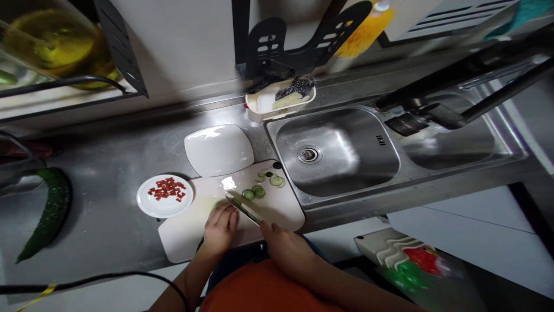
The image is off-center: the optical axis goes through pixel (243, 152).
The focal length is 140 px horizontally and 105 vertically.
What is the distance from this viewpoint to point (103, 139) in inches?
16.18

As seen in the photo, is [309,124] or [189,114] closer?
[189,114]

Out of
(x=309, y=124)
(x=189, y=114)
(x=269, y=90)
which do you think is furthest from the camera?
(x=309, y=124)

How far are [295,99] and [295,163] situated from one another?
363mm

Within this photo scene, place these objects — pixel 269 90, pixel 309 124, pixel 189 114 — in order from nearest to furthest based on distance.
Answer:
pixel 269 90, pixel 189 114, pixel 309 124

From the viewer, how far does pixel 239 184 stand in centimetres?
38.7

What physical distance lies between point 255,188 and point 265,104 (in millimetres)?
306

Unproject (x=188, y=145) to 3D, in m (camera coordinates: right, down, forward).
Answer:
(-0.158, -0.028, 0.391)

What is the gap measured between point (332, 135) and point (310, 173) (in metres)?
0.240

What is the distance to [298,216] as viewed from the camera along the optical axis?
1.241 ft

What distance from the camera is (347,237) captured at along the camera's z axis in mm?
1242

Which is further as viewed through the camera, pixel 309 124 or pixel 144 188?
pixel 309 124

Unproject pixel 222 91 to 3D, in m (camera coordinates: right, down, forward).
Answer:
(-0.055, -0.216, 0.361)

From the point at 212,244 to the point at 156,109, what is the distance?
17.66 inches

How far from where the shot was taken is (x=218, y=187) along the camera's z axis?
0.393 metres

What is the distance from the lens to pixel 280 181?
0.388m

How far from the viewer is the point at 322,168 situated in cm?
60.2

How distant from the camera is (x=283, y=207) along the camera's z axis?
381 mm

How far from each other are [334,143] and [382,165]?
183 millimetres

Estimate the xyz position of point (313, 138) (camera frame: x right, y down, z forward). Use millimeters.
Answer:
(309, -88, 610)

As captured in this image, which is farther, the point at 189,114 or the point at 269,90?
the point at 189,114

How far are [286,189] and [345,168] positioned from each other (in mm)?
378

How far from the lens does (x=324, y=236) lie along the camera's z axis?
47.93 inches
